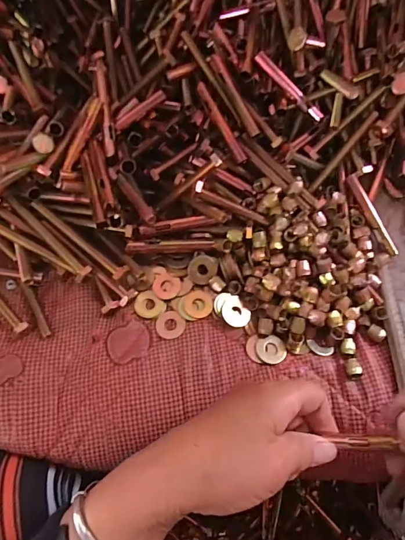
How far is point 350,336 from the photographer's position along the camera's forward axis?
0.31 meters

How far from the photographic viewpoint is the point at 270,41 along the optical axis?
15.27 inches

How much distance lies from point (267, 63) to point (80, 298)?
272 millimetres

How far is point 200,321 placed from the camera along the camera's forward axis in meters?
0.32

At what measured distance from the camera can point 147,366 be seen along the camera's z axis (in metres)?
0.30

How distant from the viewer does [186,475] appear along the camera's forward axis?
200 millimetres

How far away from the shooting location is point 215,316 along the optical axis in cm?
32.1

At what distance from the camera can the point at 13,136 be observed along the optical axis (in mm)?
340

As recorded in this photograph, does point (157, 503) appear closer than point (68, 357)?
Yes

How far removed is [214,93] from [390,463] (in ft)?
1.13

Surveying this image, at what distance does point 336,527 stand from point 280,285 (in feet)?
1.73

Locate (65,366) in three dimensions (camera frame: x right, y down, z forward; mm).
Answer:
(-109, 77, 303)

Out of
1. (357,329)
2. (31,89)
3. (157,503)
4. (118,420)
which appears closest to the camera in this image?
(157,503)

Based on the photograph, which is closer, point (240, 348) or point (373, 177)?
point (240, 348)

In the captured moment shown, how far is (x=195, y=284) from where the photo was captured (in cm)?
33.0

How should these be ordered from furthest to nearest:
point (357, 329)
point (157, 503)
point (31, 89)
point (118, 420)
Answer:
point (31, 89), point (357, 329), point (118, 420), point (157, 503)

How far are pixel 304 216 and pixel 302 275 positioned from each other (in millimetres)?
52

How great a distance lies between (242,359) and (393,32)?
315 mm

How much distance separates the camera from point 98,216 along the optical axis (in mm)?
297

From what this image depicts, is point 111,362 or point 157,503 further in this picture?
point 111,362

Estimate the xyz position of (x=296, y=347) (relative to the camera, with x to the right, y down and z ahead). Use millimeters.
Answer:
(76, 63, 309)

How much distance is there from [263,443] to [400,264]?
220 mm

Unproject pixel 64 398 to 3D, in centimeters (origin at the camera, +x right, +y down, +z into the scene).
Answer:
(-10.6, 9.8, 29.0)
